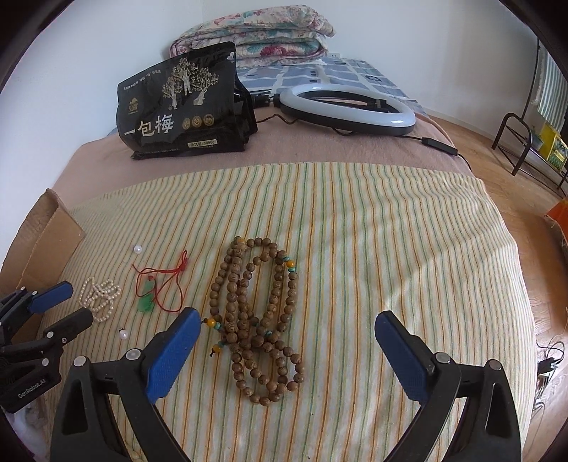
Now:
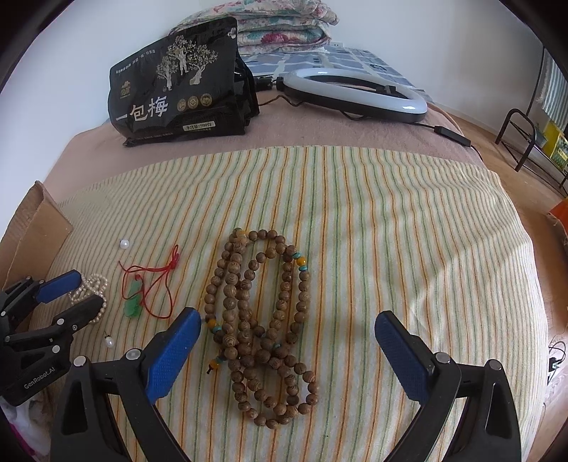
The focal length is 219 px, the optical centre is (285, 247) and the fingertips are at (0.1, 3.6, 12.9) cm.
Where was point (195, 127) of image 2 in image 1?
[199, 144]
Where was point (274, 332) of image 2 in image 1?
[267, 321]
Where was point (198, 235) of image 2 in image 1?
[203, 242]
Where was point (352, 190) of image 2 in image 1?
[337, 202]
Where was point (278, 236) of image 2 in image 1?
[271, 243]
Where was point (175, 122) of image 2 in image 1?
[180, 139]
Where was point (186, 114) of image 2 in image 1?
[190, 132]
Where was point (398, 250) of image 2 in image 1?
[376, 253]
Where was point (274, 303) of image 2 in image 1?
[267, 298]
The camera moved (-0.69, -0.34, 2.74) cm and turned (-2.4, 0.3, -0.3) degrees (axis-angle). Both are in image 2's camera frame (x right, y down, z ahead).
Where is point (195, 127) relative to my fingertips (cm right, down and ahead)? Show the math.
In image 1: (199, 144)
Lens distortion: too large to triangulate
Depth by eye ~ 22.7 cm
Right of the camera ~ -11.3 cm
Down from the camera ~ -14.9 cm
From the fingertips = (right, down, depth) - fingertips = (-11.3, -14.9, 22.7) - (0.1, 3.6, 12.9) = (-11.4, -18.5, 9.8) cm
Between the fingers? no
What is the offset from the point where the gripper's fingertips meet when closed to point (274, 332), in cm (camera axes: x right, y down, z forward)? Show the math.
In image 1: (267, 321)
Lens distortion: small
Corrected for the turn = (267, 321) rotated by (2.4, -0.3, 0.3) degrees = (266, 311)
Disparity in y = 311 - 332 = -21 px
Pixels from centre = 311 - 247 = 64 px
Depth = (focal length * move down - pixels from centre * move ahead) / disparity = (219 * (-0.34) - 64 * 2.74) / (-21) = (-74.46 - 175.36) / (-21) = -249.82 / (-21) = 11.9 cm
Right of the camera ~ -0.6 cm
Down from the camera ~ 4.9 cm
From the fingertips = (right, down, depth) - fingertips = (-0.6, 4.9, 11.9) - (0.1, 3.6, 12.9) = (-0.7, 1.3, -1.0) cm
Between the fingers? yes
